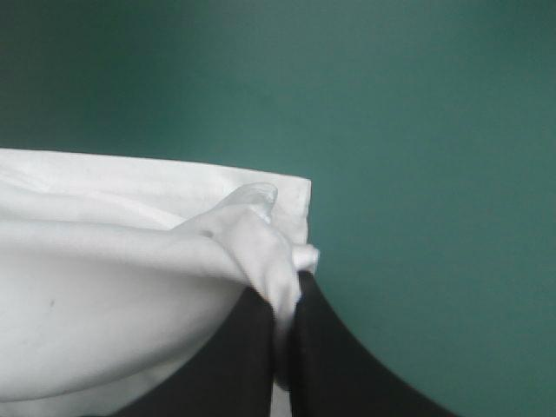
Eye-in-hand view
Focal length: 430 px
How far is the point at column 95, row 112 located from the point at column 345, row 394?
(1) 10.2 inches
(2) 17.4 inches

(1)

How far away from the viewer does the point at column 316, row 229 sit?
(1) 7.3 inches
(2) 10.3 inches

(2)

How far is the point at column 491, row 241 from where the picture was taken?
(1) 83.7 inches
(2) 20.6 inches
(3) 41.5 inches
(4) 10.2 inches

(4)

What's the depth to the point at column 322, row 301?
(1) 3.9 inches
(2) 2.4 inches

(1)

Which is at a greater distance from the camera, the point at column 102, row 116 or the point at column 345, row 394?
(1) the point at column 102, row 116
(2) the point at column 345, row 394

(1)

